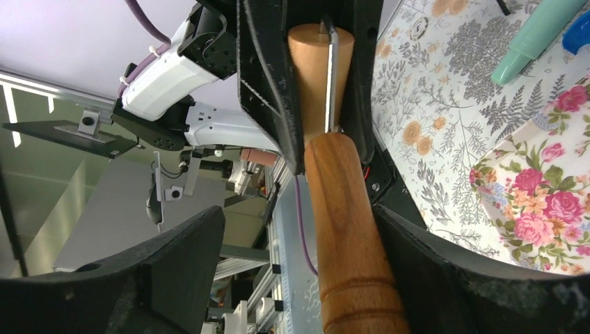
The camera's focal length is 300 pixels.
how much to nudge the hand left or right for the wooden rolling pin
Give it in centimetres. Just the number. Count right as positive.
2.0
